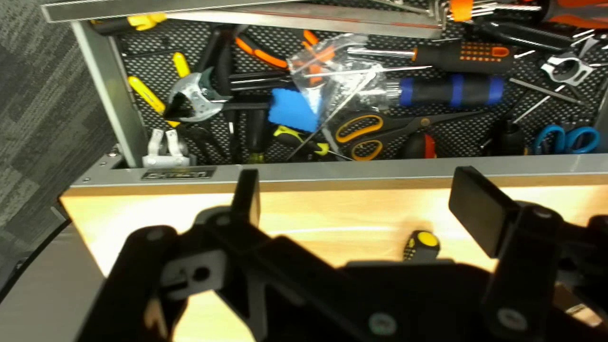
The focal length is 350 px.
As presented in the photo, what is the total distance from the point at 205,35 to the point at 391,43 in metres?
0.233

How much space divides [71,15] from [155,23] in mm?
85

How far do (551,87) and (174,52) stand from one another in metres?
0.497

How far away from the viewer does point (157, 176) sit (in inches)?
18.13

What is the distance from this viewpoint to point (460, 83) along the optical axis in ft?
1.428

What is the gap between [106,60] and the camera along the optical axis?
1.455 ft

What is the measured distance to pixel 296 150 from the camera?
0.505 meters

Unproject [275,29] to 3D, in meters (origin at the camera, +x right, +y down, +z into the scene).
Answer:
(-0.038, -0.178, 0.433)

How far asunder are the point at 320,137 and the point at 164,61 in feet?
0.762

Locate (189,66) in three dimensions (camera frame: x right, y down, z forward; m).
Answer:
(-0.155, -0.141, 0.463)

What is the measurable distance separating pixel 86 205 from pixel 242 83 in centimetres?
25.2

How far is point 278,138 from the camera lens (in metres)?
0.497

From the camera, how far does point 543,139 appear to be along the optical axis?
49.1 centimetres

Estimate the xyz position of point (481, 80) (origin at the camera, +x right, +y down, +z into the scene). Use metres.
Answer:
(0.218, -0.114, 0.432)

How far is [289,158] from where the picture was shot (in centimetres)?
51.5

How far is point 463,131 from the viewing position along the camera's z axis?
19.59 inches

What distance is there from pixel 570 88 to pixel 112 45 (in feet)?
1.967

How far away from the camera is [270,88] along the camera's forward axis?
461mm
